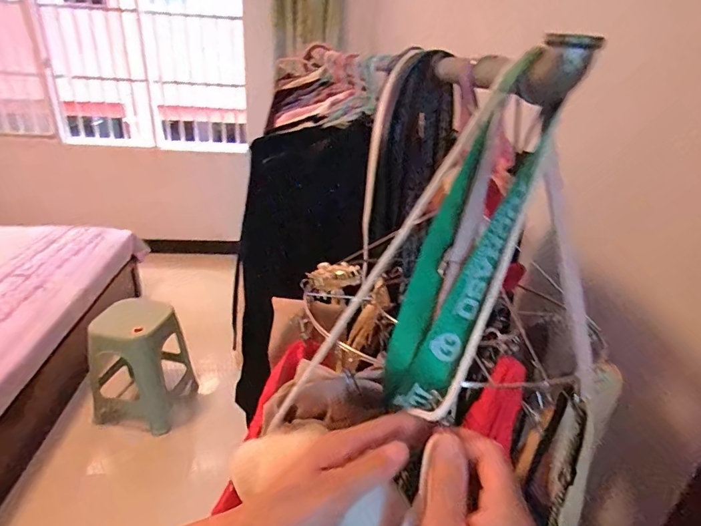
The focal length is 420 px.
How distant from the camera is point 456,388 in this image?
294mm

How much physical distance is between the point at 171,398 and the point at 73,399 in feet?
1.28

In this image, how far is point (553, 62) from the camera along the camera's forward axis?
25.8 centimetres

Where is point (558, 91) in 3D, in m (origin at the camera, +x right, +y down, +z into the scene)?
(0.131, -0.108, 0.267)

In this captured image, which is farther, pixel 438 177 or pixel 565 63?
pixel 438 177

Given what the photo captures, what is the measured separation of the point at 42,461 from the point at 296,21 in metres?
2.62

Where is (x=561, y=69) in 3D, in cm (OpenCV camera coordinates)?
(12.7, -11.7, 25.6)

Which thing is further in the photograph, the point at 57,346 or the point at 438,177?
the point at 57,346

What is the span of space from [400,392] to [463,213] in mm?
144

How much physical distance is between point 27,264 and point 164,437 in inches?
43.70

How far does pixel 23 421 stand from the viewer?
174.1cm

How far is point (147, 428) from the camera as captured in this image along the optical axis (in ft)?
6.16

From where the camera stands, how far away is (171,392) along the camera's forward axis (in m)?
1.95

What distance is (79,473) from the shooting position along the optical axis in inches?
68.93

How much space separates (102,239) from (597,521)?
2511 millimetres

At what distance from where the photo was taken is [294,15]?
2.56 metres

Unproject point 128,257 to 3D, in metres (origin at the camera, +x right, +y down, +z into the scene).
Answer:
(-1.295, -0.029, 2.470)

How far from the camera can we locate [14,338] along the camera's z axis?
1688 millimetres

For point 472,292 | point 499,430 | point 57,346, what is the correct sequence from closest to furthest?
point 472,292 → point 499,430 → point 57,346

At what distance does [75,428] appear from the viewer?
1.80 meters

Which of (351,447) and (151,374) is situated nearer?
(351,447)

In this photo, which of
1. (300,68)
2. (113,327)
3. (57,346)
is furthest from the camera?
(300,68)

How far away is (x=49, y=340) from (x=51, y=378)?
17.4cm
